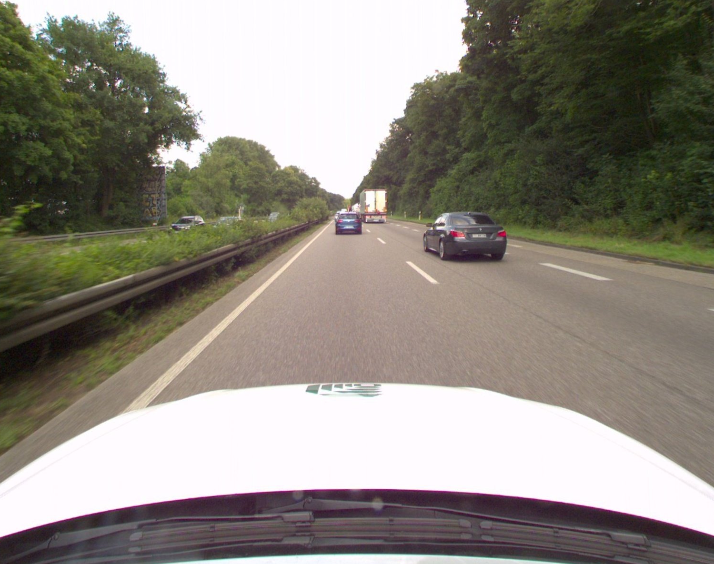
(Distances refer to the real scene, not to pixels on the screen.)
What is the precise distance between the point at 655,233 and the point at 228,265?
15.3m

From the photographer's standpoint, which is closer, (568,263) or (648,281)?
(648,281)

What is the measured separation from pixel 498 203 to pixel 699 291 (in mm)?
26922

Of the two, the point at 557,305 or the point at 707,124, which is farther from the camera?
the point at 707,124

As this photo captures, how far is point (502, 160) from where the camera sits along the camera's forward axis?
3277 cm

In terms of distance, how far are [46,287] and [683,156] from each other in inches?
783

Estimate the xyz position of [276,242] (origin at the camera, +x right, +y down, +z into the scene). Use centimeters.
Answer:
(-352, -175, 1988)

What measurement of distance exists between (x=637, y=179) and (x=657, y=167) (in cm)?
109

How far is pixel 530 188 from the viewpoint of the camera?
26.8 metres

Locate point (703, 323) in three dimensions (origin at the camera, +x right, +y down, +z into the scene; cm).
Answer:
(440, 47, 624)

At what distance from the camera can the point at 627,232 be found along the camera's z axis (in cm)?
1853

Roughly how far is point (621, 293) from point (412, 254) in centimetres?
784

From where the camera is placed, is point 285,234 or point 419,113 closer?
point 285,234

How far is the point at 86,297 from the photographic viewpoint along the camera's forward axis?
4.79m

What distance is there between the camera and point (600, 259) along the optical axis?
13.6 m

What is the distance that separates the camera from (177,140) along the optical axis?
36.9 m

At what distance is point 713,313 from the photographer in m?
6.79

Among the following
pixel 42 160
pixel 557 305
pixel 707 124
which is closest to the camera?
pixel 557 305

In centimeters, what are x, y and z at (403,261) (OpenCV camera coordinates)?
(132, -65, 1368)

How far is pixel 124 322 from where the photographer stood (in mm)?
5794

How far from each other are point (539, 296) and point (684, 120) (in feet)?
43.0

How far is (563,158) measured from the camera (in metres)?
23.8

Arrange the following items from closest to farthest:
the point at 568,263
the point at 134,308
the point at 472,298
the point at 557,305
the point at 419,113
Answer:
the point at 134,308
the point at 557,305
the point at 472,298
the point at 568,263
the point at 419,113
